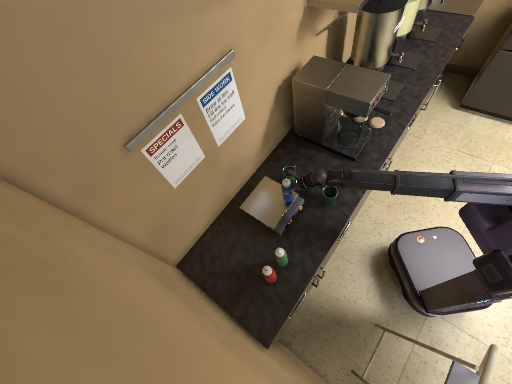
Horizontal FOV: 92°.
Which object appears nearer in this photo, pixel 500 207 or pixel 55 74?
pixel 55 74

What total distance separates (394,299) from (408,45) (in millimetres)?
1955

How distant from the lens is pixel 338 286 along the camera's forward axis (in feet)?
6.487

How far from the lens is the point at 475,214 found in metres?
1.025

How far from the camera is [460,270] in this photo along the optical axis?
5.411ft

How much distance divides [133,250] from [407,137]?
2.715 m

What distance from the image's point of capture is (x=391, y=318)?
181.0cm

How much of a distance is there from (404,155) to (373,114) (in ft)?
3.590

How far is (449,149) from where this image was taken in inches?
94.68

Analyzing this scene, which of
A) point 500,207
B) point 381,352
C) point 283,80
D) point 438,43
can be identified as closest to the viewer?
point 500,207

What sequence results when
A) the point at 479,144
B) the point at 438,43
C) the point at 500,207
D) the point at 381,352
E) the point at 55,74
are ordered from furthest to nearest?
the point at 479,144 > the point at 438,43 > the point at 381,352 > the point at 500,207 > the point at 55,74

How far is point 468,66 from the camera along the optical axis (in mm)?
2750

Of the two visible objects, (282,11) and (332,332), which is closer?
(282,11)

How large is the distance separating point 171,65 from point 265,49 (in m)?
0.513

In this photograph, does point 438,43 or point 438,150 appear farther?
point 438,150

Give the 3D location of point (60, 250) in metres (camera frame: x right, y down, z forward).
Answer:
(-0.374, 0.112, 0.471)

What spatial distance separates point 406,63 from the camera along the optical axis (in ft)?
5.905

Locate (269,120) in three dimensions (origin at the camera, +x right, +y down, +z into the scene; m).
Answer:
(0.079, -0.417, 1.436)

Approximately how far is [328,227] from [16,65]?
1.273m

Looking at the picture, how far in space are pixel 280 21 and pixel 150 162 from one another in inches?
33.65

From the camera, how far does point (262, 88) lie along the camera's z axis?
4.067 feet

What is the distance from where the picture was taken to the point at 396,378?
5.384ft

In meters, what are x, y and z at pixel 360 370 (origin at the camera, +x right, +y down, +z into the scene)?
(0.718, 1.227, 1.694)
